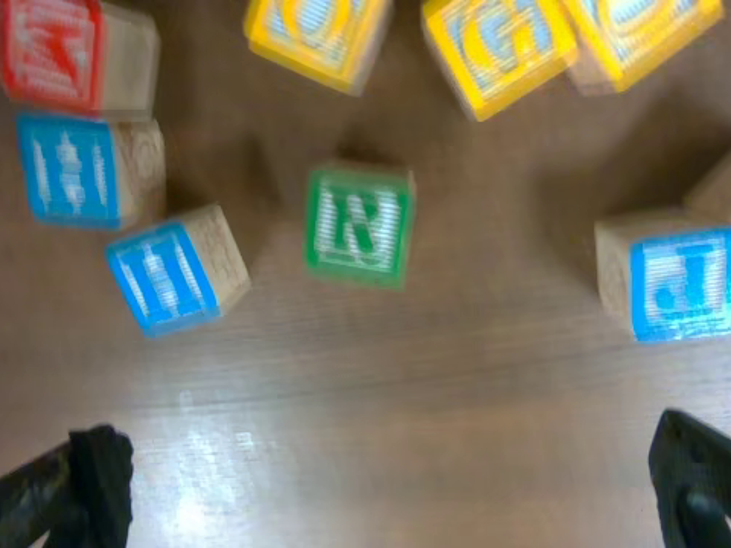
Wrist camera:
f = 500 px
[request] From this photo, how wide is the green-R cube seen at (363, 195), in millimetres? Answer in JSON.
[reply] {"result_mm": 31}
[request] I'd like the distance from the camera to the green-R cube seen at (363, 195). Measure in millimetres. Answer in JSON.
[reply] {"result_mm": 145}
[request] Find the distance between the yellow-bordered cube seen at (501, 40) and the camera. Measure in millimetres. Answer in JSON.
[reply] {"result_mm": 128}
